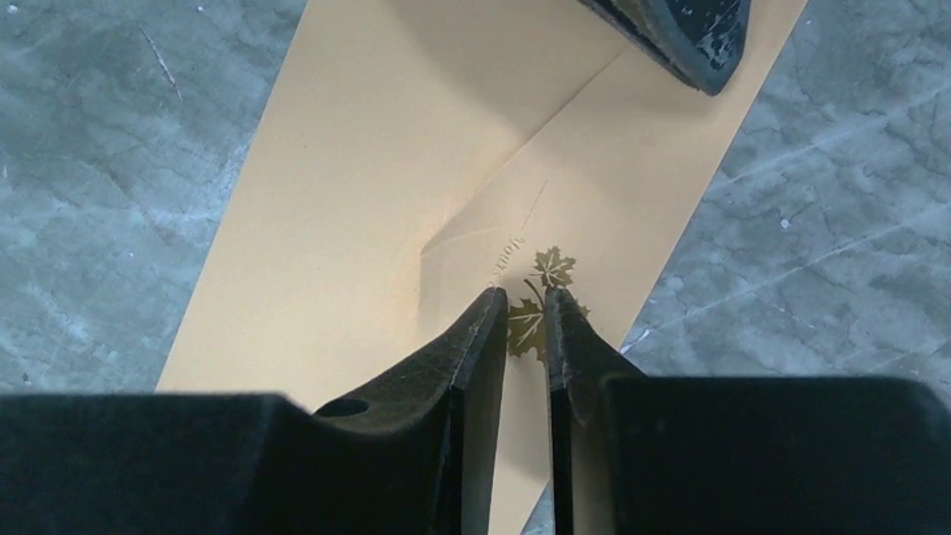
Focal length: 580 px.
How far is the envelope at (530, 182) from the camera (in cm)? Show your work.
Real span ≈ 10.9 cm
Endpoints: (284, 64), (671, 249)
Span in pixels = √((671 - 284)² + (249 - 64)²) = 429 px
Distance = focal length · real span / span in pixels = 580 · 10.9 / 429 = 14.7 cm
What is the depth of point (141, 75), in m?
0.15
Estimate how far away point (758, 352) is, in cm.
15.7
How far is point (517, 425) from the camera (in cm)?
16.0
